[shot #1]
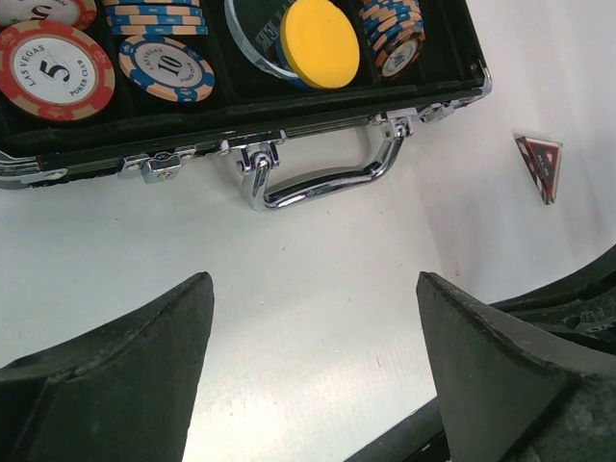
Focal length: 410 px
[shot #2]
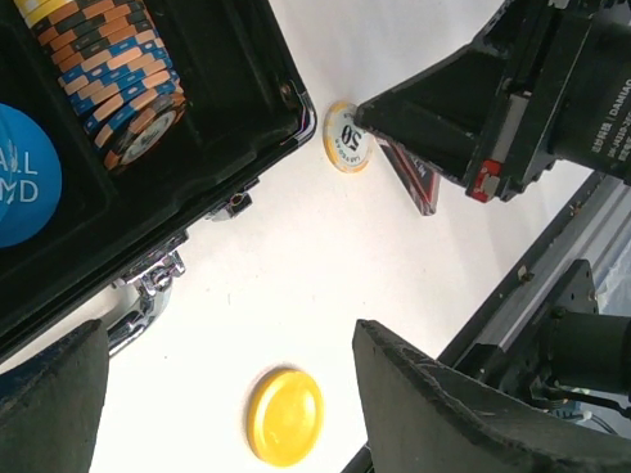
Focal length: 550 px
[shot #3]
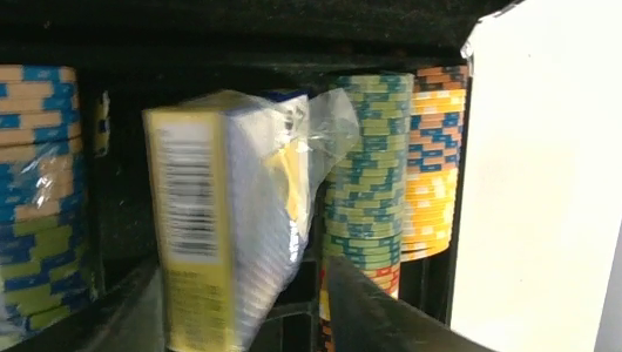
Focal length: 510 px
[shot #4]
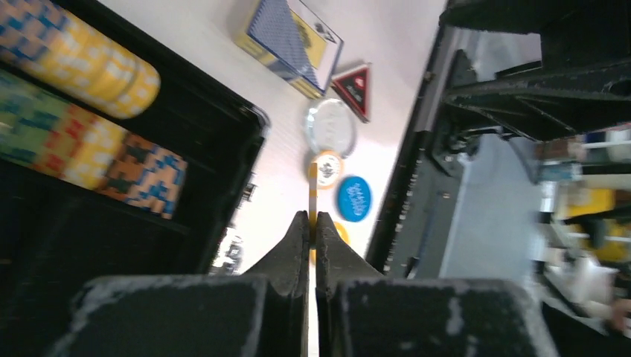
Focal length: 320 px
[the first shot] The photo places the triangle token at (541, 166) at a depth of 37.4 cm.
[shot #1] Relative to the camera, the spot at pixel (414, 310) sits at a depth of 27.1 cm.
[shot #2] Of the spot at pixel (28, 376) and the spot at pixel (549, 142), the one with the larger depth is the spot at pixel (549, 142).
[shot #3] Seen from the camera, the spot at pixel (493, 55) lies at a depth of 35.8 cm.
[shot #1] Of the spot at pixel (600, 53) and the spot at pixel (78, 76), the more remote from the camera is the spot at pixel (600, 53).
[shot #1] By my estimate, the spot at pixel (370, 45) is 24.6 cm from the camera.
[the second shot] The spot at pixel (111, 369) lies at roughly 21.6 cm from the camera.
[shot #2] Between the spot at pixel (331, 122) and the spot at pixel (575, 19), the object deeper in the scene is the spot at pixel (331, 122).
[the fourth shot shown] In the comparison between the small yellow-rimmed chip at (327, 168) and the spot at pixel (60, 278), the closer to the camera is the spot at pixel (60, 278).
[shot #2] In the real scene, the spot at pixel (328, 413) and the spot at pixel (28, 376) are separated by 23.6 cm, point to point.
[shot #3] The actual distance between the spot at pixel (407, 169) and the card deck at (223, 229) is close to 13.7 cm.
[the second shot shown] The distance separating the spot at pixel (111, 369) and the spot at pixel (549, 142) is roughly 21.0 cm.
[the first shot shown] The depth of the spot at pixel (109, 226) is 18.1 cm.
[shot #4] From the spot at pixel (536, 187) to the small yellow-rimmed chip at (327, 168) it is 65.8 cm.
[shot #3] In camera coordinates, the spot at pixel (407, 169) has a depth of 24.1 cm.
